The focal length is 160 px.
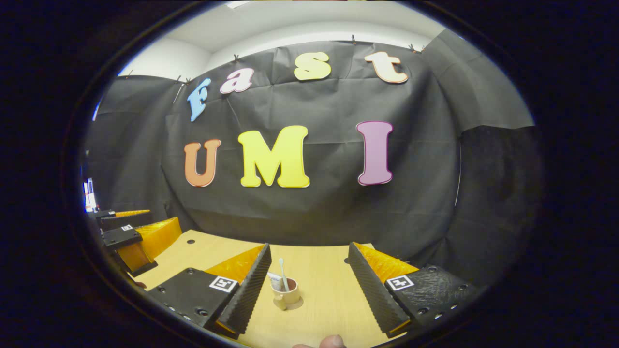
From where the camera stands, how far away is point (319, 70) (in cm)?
65.8

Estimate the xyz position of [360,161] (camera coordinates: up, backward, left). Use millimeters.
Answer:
(85, -632, -211)

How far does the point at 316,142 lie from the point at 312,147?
0.033 meters

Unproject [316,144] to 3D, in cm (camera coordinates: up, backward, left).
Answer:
(17.3, -65.9, -3.0)

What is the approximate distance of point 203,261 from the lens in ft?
1.541

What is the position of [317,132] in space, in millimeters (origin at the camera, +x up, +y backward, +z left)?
(235, -657, -32)

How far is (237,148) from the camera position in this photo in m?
0.692

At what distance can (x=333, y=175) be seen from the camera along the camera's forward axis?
0.662 metres

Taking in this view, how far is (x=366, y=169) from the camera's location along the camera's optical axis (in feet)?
2.066

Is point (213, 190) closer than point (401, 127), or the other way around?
point (401, 127)

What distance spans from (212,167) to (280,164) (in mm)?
379

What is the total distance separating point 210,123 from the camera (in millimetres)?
695

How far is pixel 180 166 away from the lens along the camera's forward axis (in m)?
0.726

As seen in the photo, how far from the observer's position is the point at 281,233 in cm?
73.5

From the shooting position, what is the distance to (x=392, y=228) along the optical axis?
0.657m

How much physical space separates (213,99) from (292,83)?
19.18 inches

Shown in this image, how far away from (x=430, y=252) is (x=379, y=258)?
34.14 inches

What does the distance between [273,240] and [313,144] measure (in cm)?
57.8

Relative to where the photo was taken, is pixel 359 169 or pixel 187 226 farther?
pixel 187 226

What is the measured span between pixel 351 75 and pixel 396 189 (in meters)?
0.702
